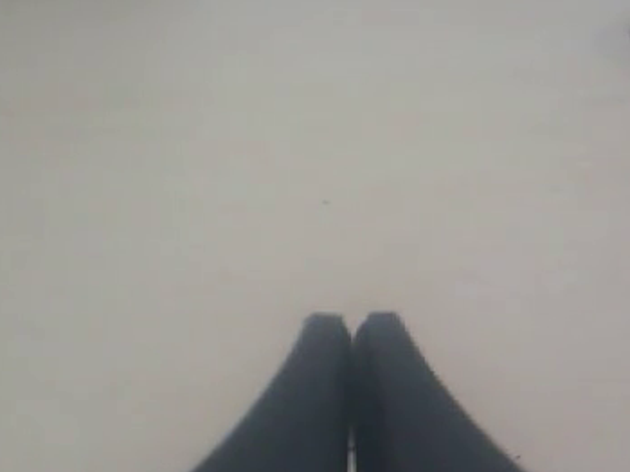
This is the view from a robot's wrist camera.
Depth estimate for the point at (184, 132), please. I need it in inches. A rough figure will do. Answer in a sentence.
From the lens, the point at (184, 132) is about 20in away.
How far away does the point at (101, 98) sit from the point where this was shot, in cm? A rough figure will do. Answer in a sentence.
The distance from the camera to the point at (101, 98) is 54cm.
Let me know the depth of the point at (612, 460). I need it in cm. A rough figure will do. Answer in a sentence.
Along the camera's viewing axis, the point at (612, 460) is 31cm out.
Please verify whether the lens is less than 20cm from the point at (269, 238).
nope
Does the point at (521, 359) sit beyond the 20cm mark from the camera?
yep
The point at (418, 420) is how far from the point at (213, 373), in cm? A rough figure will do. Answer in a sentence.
Measured point to point, the point at (213, 373) and the point at (418, 420) are 28cm apart.
